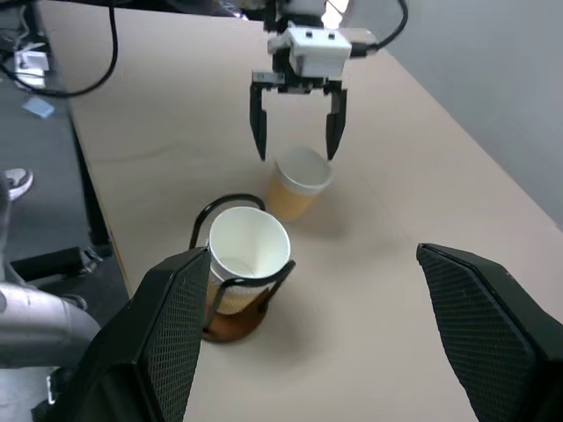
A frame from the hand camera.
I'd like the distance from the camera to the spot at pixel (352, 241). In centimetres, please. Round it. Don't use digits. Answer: forty-eight centimetres
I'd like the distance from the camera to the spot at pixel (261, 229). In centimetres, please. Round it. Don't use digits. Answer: thirty-one centimetres
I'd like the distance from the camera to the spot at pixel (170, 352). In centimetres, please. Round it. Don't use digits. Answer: seven centimetres
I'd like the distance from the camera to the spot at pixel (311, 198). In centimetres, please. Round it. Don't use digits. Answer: forty-three centimetres
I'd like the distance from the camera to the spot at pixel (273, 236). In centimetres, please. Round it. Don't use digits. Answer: thirty-one centimetres
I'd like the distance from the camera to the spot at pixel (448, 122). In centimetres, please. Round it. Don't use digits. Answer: eighty centimetres
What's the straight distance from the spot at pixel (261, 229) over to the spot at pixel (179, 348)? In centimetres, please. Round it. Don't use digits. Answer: twenty-four centimetres
